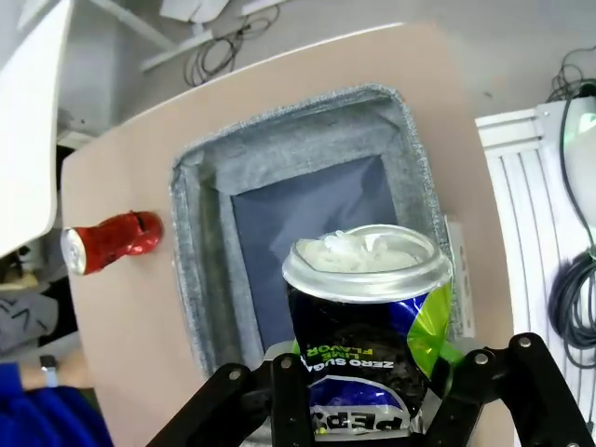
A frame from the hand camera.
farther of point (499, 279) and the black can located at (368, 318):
point (499, 279)
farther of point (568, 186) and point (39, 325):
point (39, 325)
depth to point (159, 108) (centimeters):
38.7
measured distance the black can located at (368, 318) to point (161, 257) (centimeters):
33.2
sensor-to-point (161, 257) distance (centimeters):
37.6
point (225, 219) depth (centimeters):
34.6
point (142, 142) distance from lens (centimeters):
39.3
